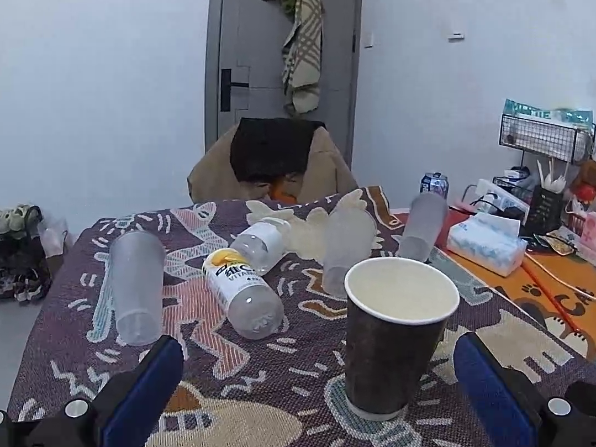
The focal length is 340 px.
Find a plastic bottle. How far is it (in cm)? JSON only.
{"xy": [251, 305], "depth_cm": 36.0}
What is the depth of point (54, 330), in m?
0.310
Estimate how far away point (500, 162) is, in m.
1.075
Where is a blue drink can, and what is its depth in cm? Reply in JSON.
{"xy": [434, 180], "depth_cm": 70.8}
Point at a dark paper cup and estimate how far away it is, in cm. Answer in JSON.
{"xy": [401, 303], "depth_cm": 23.7}
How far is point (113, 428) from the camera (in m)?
0.062
